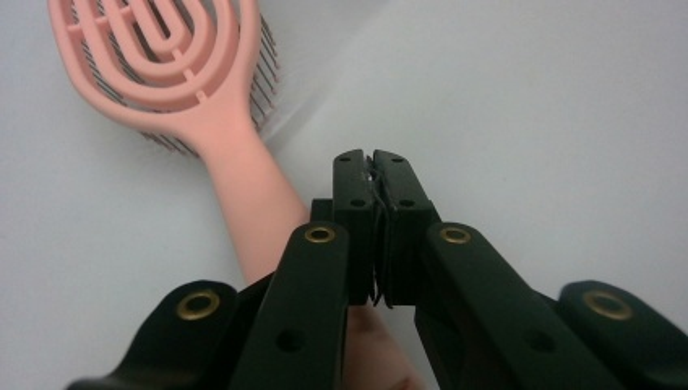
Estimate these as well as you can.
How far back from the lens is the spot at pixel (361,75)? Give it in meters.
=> approximately 0.154 meters
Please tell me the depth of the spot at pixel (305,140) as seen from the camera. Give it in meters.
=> approximately 0.142 meters
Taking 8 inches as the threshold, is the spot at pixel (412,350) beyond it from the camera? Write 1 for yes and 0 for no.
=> 0
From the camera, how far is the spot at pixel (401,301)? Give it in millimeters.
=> approximately 84 millimeters
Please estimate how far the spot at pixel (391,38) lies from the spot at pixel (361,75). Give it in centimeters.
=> approximately 2.6 centimeters
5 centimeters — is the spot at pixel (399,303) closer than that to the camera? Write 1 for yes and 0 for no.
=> 0
